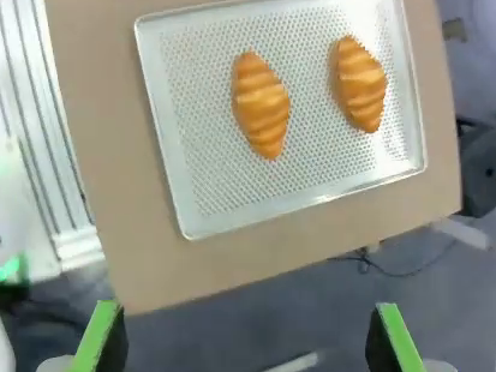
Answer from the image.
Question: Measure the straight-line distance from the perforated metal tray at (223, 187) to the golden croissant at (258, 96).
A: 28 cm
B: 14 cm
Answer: B: 14 cm

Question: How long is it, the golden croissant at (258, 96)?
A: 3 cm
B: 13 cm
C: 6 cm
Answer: B: 13 cm

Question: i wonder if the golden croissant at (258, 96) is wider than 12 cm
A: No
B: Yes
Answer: A: No

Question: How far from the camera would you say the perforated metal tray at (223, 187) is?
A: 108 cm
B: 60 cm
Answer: B: 60 cm

